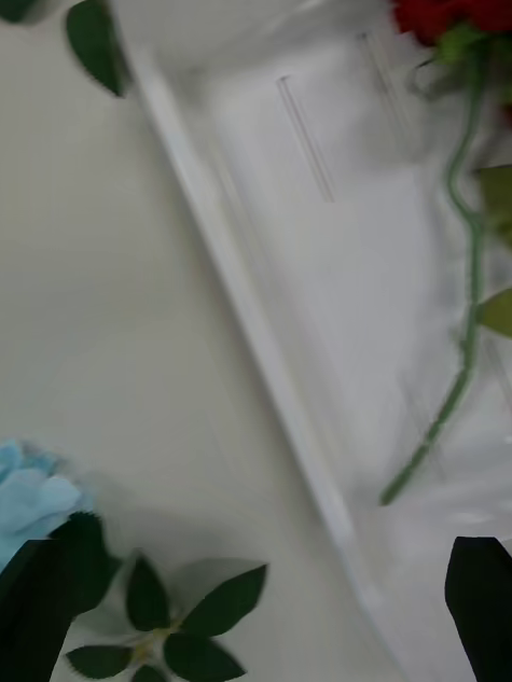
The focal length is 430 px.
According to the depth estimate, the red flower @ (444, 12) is 0.177 meters from the camera.
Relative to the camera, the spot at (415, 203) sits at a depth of 0.229 meters.
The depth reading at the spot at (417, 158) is 0.226 meters.
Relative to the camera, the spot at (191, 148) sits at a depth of 0.222 meters.
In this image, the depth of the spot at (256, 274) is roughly 0.247 meters.
